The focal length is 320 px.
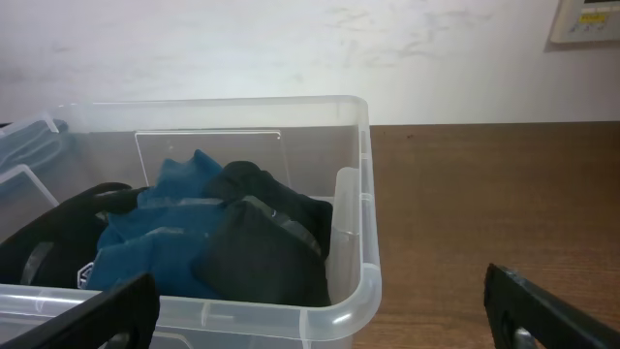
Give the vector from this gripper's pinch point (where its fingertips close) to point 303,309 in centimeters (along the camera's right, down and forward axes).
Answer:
(-0.1, 1.9, 3.0)

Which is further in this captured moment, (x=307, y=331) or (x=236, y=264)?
(x=236, y=264)

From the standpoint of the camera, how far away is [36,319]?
14.7cm

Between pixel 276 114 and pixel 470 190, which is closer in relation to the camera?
pixel 276 114

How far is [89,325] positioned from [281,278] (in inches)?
6.94

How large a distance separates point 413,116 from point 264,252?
1.540 ft

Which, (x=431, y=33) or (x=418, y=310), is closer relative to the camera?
(x=418, y=310)

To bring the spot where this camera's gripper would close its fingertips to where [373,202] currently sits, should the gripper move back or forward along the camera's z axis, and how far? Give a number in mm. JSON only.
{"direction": "forward", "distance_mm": 92}

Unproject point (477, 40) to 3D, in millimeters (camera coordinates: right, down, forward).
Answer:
(287, -224, 526)

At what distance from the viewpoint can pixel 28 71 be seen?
2.083ft

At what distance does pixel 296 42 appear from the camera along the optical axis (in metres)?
0.56

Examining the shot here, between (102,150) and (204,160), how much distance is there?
0.525 ft

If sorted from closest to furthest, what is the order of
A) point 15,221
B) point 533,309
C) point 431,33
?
1. point 533,309
2. point 15,221
3. point 431,33

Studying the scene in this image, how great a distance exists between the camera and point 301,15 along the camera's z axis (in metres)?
0.53

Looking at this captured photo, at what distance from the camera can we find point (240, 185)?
29.1cm

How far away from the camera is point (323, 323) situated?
122 millimetres

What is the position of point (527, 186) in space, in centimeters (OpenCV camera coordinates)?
(29.7, 1.8, 42.0)

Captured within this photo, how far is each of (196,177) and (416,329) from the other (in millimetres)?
267

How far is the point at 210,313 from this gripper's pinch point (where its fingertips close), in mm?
57

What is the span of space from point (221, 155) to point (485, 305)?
1.166ft

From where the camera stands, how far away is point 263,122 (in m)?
0.38

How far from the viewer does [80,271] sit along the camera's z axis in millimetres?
261

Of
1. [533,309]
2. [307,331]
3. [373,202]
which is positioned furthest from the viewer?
[373,202]

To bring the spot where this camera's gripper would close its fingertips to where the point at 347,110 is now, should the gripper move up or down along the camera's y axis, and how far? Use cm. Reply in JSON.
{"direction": "up", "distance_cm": 10.4}

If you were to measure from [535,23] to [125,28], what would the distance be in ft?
2.32

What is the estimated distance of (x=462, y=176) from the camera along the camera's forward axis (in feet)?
1.47

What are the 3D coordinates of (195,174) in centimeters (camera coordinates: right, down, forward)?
(-12.9, 0.2, 36.2)
